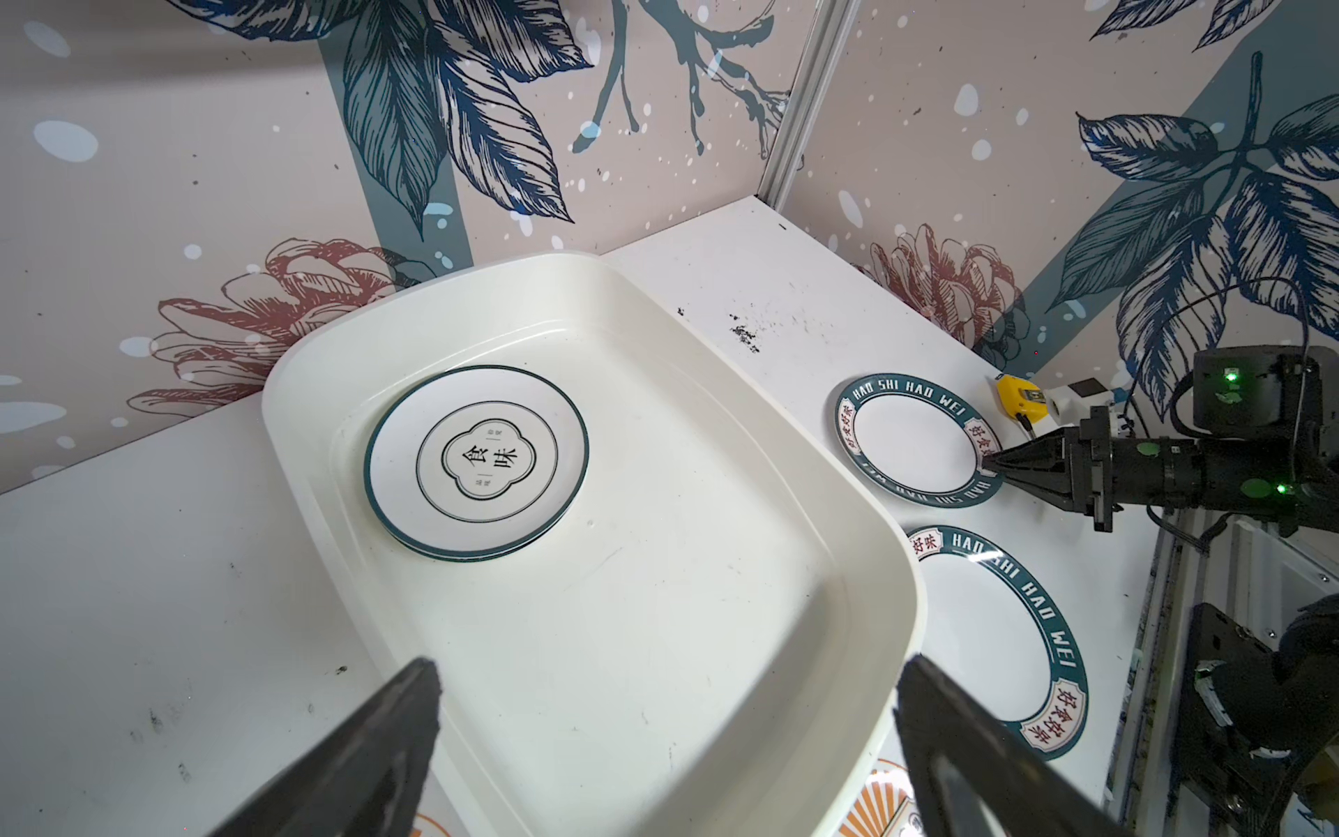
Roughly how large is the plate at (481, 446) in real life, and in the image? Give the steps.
Physical span ~ 17.6 cm
Edges: (365, 463), (586, 463)
Span in the image = 586 - 365 = 221 px
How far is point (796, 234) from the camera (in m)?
0.782
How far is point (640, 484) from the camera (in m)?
0.443
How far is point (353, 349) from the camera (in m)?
0.390
